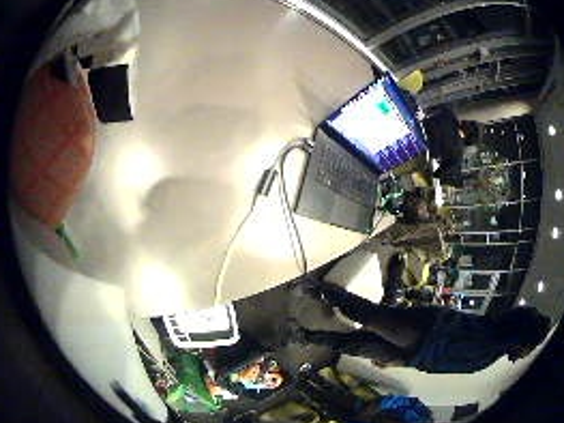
Camera-to-point at 312,297 range (centimetres)? Tell me briefly. Answer: About 131cm.
Camera-to-point at 202,293 range (centimetres)? Tell me briefly. Answer: About 29cm.
Camera-to-point at 191,89 range (centimetres)? Tell me briefly. Answer: About 24cm.
Camera-to-point at 357,166 range (centimetres)? Tell me briefly. Answer: About 49cm.
Camera-to-point at 277,50 range (centimetres)? Tell me briefly. Answer: About 32cm.
Camera-to-point at 284,44 range (centimetres)? Tell me briefly. Answer: About 33cm.
Please report the distance between the lens and the point at 279,181. [centimetres] Tell me briefly. Answer: Looks like 36cm.
